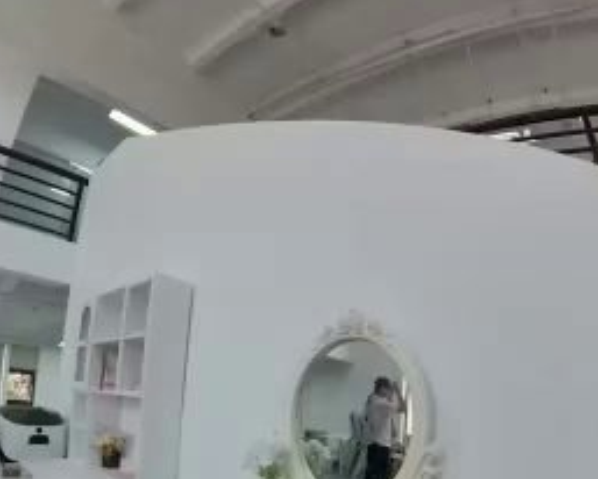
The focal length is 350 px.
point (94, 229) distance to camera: 10.3 feet
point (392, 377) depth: 3.6 feet
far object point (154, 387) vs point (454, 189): point (154, 387)
